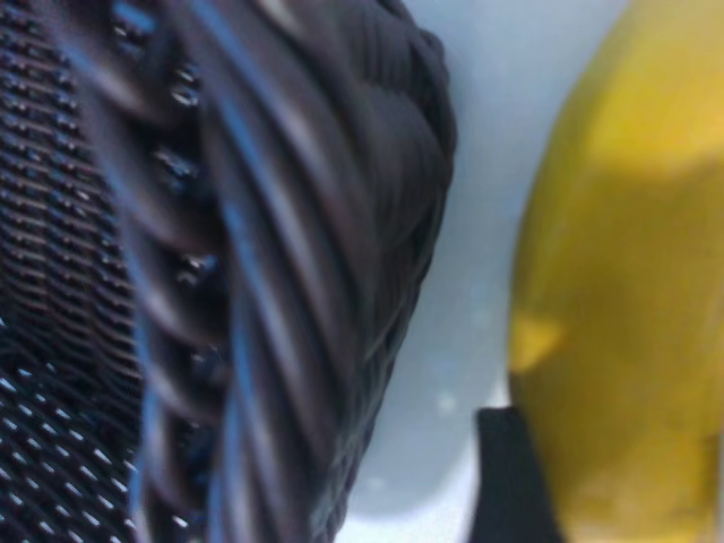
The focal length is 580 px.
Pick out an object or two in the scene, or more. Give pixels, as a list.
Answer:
- banana (618,294)
- basket (283,272)

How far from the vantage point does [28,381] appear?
220mm
